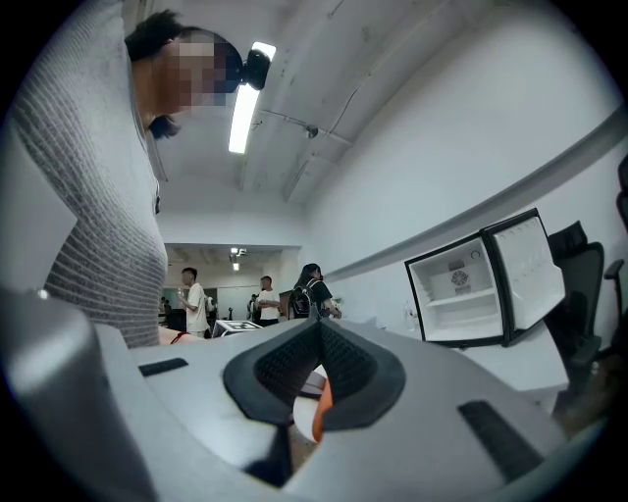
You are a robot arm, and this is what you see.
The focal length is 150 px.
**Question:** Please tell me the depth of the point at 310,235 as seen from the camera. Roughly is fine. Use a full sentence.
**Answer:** Along the camera's viewing axis, the point at 310,235 is 279 cm out.

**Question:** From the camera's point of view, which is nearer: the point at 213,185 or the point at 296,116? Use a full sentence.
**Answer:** Between the point at 296,116 and the point at 213,185, the nearer to the camera turns out to be the point at 296,116.

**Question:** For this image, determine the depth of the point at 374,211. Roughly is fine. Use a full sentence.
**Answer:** The distance between the lens and the point at 374,211 is 159 cm.

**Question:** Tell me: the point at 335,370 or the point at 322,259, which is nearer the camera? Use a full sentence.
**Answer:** Of the point at 322,259 and the point at 335,370, the one nearer the lens is the point at 335,370.

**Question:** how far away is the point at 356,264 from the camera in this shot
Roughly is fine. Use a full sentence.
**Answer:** From where the picture was taken, the point at 356,264 is about 187 cm away.

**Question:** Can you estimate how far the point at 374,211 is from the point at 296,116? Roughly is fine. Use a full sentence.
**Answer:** The actual distance between the point at 296,116 and the point at 374,211 is close to 149 cm.

